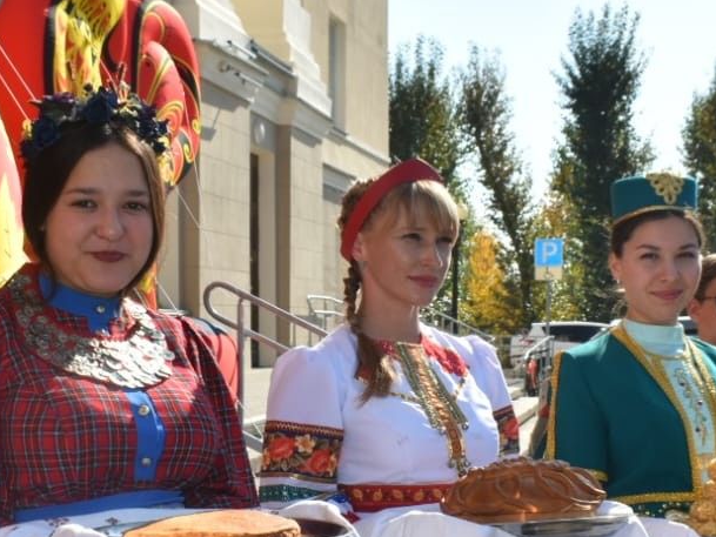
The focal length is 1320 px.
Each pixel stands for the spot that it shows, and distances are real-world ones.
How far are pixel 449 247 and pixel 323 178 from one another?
17926 mm

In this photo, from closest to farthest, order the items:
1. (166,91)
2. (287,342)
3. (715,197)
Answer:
(166,91) → (287,342) → (715,197)

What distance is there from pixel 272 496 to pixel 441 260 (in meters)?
0.64

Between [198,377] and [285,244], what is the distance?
1625 centimetres

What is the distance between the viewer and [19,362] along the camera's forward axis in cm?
224

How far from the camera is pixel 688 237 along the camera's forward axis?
3.13 meters

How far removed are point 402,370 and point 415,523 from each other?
481 mm

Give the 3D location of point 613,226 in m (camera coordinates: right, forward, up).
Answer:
(0.63, 3.29, 0.10)

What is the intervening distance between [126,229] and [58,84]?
19.9ft

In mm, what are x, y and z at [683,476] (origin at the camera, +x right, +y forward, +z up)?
(732, 2956, -469)

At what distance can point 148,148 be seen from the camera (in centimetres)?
243

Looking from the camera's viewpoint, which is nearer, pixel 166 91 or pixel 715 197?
pixel 166 91

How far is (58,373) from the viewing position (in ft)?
7.33

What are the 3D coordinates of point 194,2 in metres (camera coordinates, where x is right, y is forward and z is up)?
(-1.76, 14.47, 2.83)

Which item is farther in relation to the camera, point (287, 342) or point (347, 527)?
point (287, 342)

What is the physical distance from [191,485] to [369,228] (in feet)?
2.50

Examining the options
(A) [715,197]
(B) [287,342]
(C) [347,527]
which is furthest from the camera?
(A) [715,197]

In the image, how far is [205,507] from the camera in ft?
7.94

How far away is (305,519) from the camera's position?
219cm

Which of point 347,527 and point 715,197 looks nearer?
point 347,527

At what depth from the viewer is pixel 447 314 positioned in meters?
31.6

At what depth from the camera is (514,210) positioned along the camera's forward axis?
143 ft

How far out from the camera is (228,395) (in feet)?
8.08
